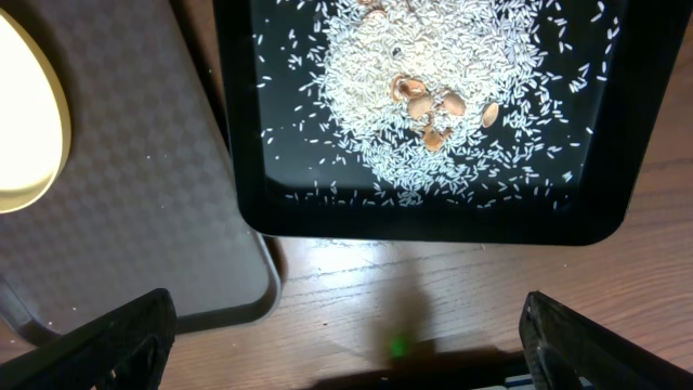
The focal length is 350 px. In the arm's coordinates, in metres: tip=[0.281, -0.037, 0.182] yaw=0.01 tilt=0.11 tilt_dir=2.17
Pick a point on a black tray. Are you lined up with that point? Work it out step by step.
Black tray: pixel (617, 108)
Spot straight below the gripper: (359, 156)
Gap right in the picture ≈ 0.177 m
Gap up in the picture ≈ 0.041 m
Picture right, in the arm's axes = (cos(yaw), sin(yaw)) = (cos(0.01), sin(0.01)) = (1.000, 0.010)
Picture up, in the arm's axes = (-sin(yaw), cos(yaw)) = (-0.010, 1.000)
Move = gap right × picture right + gap up × picture up = 0.177 × (1.000, 0.010) + 0.041 × (-0.010, 1.000) = (0.177, 0.043) m
Goal = tip + move = (0.281, -0.037) + (0.177, 0.043) = (0.458, 0.006) m
Length of the move = √(0.177² + 0.043²) = 0.182 m
Lined up (within 0.02 m)? 0.182 ≥ 0.02, so no
